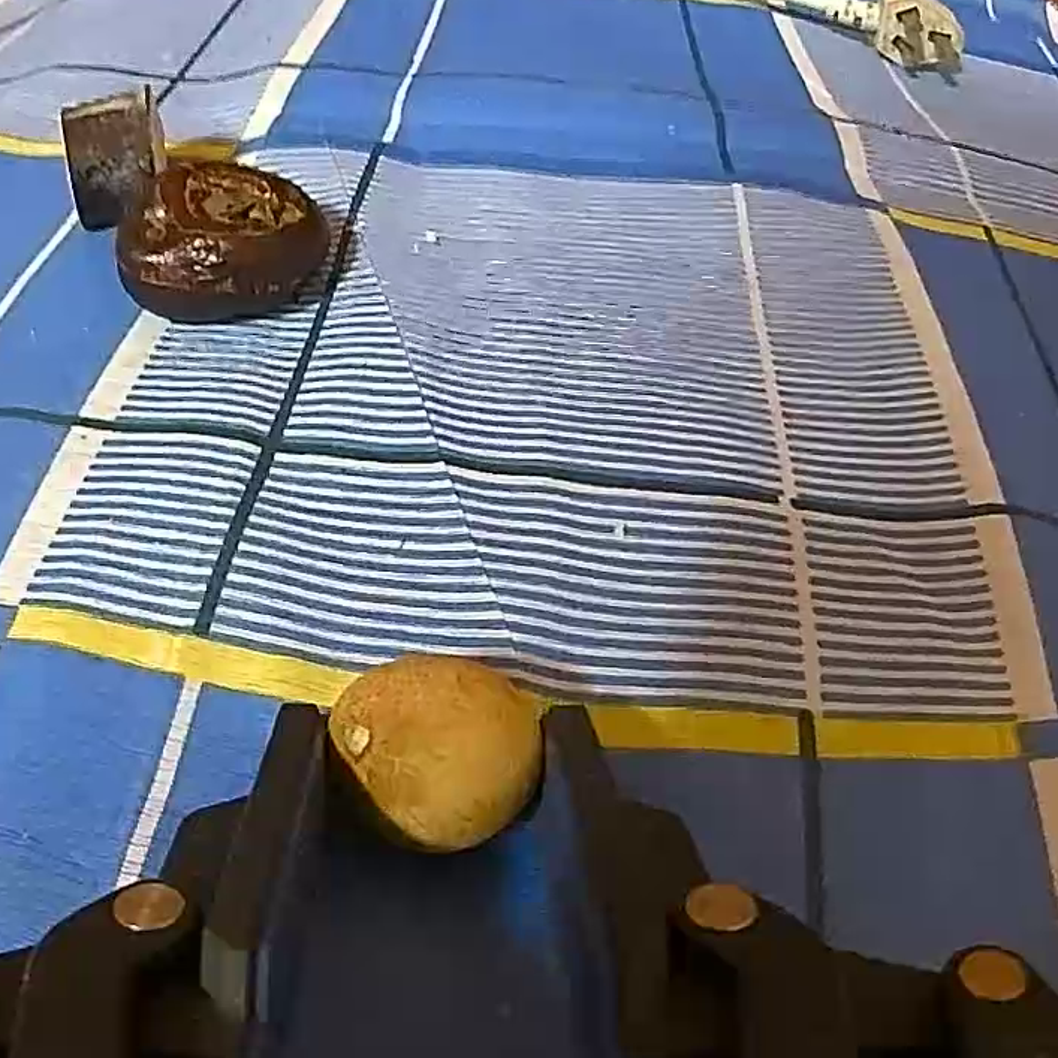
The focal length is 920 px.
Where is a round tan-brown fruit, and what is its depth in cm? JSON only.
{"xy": [437, 741], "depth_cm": 10.6}
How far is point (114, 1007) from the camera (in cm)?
6.2
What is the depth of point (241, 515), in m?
0.155
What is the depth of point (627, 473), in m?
0.161
